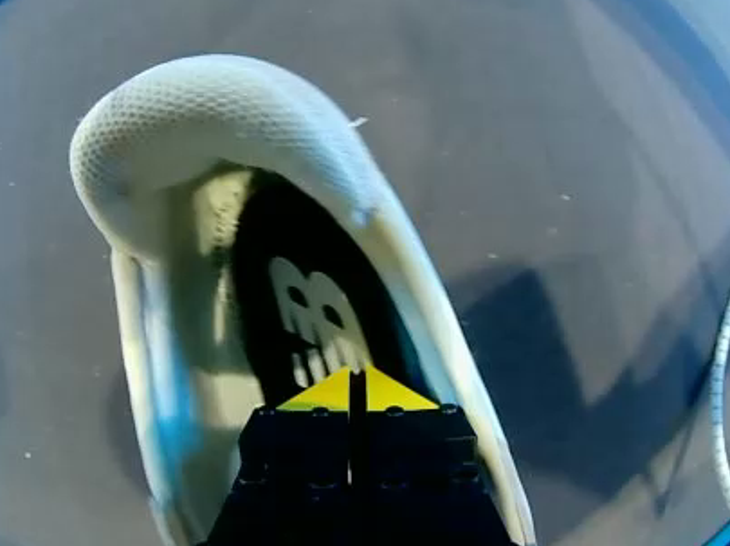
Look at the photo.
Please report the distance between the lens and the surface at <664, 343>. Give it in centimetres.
17.7 cm
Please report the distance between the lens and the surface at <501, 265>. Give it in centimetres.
16.8 cm
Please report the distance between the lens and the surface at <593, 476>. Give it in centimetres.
17.2 cm
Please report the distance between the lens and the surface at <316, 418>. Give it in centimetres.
8.1 cm
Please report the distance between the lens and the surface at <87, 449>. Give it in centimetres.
14.8 cm
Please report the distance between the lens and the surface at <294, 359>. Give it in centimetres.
12.9 cm
